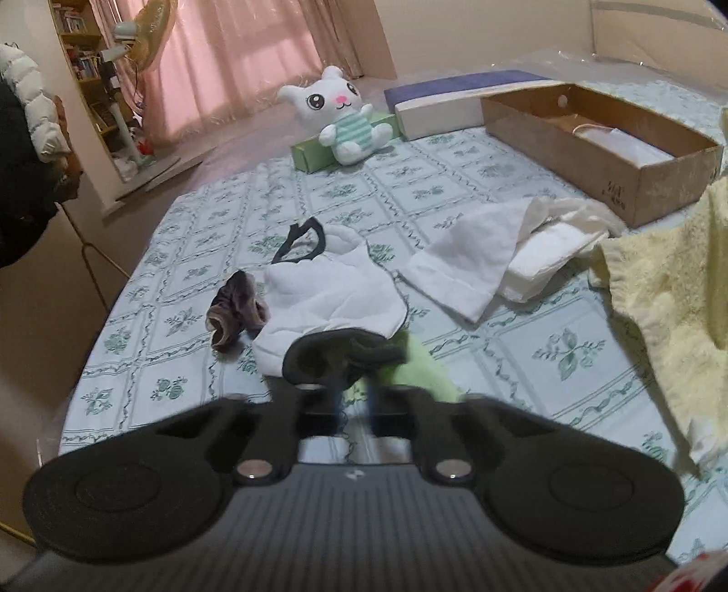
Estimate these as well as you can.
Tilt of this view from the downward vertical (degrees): 49
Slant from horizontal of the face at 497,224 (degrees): 40
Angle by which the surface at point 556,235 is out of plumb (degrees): 68
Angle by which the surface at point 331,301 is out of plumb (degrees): 70
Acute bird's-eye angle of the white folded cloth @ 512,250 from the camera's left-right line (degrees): 1
